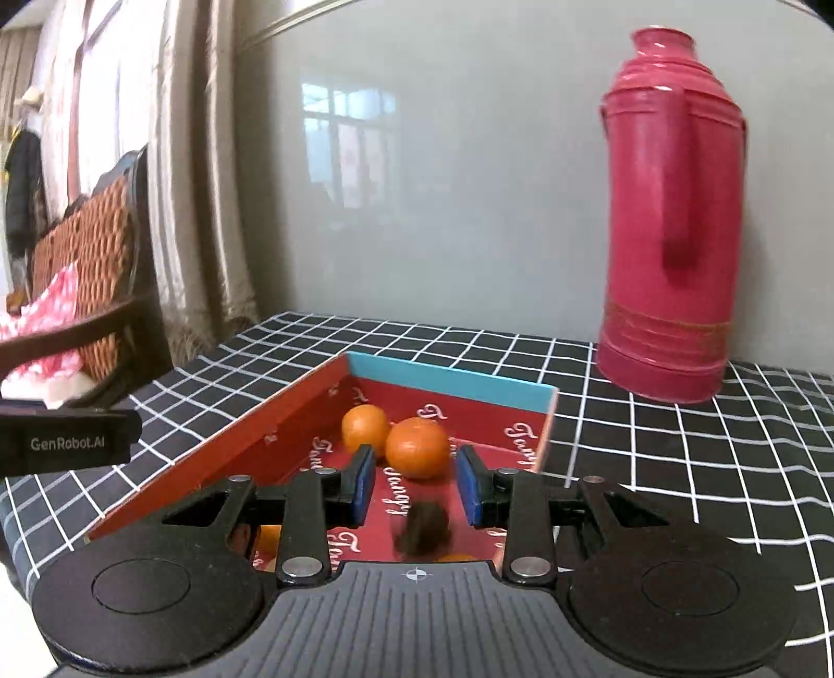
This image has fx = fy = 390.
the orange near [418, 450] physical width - 4.0 cm
